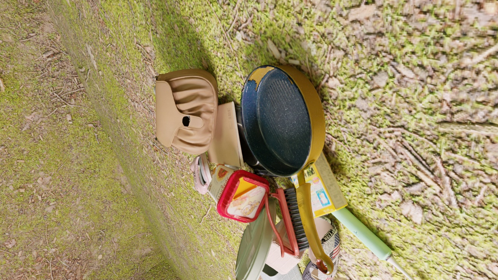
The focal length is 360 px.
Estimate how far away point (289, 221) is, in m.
0.732
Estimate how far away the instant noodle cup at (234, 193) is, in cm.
85.7
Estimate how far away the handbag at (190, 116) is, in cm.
83.9
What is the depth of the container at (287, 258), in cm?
83.8
